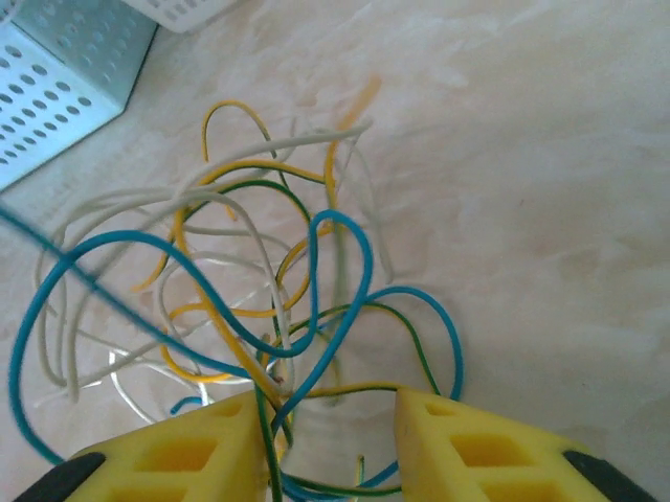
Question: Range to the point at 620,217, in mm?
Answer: It's about 98 mm away.

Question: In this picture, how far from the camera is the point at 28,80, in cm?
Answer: About 28.0 cm.

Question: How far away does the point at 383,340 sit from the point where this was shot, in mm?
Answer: Roughly 116 mm.

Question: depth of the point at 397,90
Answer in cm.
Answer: Depth: 16.1 cm.

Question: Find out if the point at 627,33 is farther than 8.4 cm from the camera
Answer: Yes.

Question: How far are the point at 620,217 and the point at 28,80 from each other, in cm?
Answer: approx 35.1 cm

